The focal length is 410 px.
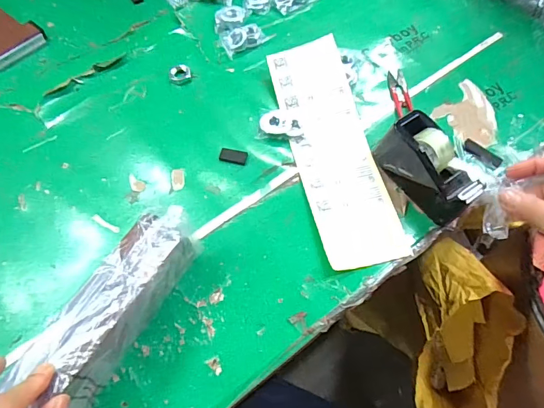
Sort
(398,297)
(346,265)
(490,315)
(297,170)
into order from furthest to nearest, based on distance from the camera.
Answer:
(398,297)
(490,315)
(297,170)
(346,265)

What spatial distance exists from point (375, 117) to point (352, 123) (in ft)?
0.103

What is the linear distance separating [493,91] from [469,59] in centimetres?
5.8

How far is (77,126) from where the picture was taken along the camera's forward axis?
500 millimetres

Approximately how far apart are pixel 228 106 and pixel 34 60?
0.278 m

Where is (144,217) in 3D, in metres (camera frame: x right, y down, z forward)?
(-0.119, 0.012, 0.381)

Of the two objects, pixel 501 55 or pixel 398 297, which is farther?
pixel 398 297

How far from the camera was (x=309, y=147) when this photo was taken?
0.489 metres

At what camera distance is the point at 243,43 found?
1.854 feet

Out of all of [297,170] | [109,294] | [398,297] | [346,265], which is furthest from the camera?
[398,297]

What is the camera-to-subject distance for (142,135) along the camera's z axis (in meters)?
0.499

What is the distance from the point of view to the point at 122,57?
0.553 meters

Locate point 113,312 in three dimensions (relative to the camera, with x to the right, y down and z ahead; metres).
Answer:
(-0.129, 0.088, 0.331)

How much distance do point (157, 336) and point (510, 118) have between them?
0.486 m

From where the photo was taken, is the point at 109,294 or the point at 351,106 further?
the point at 351,106

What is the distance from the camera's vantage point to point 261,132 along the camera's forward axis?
1.631 feet

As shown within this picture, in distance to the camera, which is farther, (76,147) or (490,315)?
(490,315)

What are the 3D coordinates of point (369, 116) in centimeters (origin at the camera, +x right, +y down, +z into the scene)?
(12.0, -10.8, 50.2)

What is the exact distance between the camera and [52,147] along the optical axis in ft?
1.592

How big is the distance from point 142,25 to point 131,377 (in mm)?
477

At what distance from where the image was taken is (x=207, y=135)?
1.638 feet

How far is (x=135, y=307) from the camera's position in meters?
0.344

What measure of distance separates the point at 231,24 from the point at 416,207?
35.9 centimetres
